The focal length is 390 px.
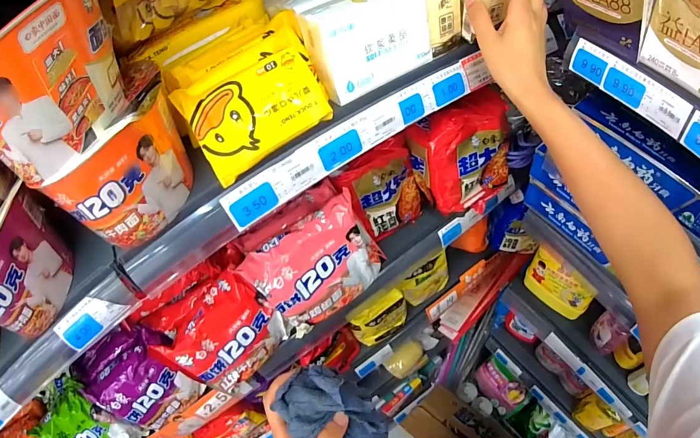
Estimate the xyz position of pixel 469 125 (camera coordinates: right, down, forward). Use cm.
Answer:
(15.6, -12.5, 48.1)

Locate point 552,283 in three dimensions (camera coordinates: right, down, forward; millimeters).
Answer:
(376, 121, 639)

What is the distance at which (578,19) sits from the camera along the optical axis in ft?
0.989

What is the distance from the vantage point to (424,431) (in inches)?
35.88

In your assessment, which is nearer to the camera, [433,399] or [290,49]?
[290,49]

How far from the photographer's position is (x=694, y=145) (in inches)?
9.32

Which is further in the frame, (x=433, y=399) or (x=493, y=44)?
(x=433, y=399)

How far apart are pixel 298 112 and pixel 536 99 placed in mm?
216

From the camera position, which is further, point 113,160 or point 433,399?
point 433,399

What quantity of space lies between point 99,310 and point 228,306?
172mm

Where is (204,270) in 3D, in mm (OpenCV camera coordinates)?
(-186, 63, 459)

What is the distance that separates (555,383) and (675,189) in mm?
730

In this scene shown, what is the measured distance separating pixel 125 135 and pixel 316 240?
0.276 m

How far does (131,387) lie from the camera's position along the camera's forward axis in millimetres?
408

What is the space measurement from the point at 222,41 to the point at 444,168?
0.335m

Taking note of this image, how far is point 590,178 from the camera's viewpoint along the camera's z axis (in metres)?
0.279

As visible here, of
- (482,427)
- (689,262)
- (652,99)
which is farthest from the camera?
(482,427)

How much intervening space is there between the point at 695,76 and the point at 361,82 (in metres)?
0.319

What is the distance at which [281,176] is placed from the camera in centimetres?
34.2

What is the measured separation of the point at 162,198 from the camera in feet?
0.968

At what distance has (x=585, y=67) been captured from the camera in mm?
313

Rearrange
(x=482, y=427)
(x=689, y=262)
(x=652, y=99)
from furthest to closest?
(x=482, y=427)
(x=652, y=99)
(x=689, y=262)

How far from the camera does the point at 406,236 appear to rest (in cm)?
61.2
